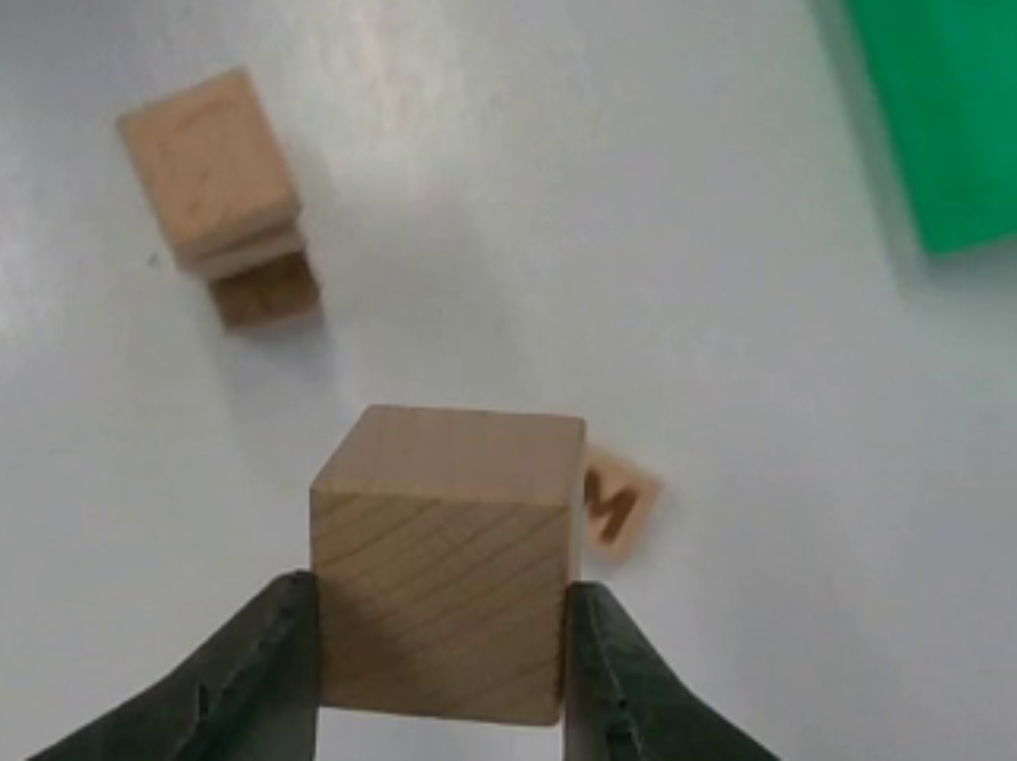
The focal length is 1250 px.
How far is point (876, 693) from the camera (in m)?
0.426
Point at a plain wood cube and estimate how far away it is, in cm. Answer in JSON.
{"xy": [450, 560], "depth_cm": 14.2}
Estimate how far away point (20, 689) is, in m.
0.399
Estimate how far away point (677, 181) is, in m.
0.406
